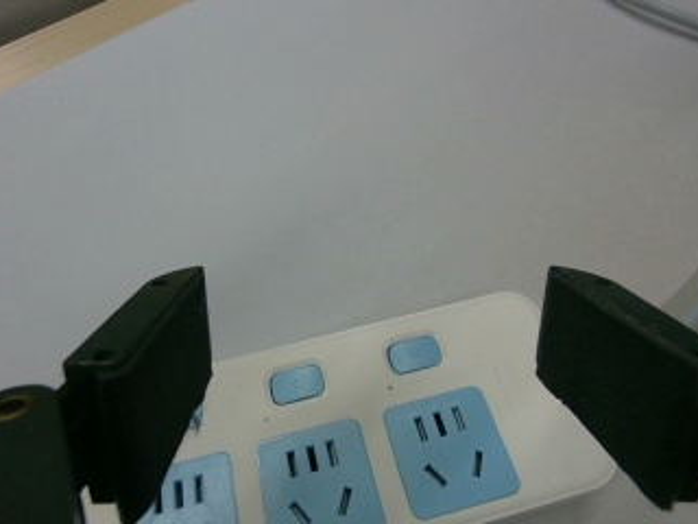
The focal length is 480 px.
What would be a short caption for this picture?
Power strip on a pale surface
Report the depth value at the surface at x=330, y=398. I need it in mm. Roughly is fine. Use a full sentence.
Seen from the camera, the surface at x=330, y=398 lies at a depth of 161 mm.
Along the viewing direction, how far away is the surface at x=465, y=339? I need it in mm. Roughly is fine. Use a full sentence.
The surface at x=465, y=339 lies at roughly 173 mm from the camera.
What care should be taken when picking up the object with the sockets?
Hold it by its outer casing and keep metal and liquids away from the socket holes.
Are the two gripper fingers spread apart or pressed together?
Spread apart
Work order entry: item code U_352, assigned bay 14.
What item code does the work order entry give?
The work order gives the item code U_352.
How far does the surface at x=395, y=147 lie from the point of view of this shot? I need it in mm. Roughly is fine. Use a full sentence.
The camera is separated from the surface at x=395, y=147 by 267 mm.
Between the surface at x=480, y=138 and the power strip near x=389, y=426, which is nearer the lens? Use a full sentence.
Comparing how far the power strip near x=389, y=426 and the surface at x=480, y=138 are from the camera, the nearer is the power strip near x=389, y=426.
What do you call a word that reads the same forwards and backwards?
A word that reads the same both ways is called a palindrome.
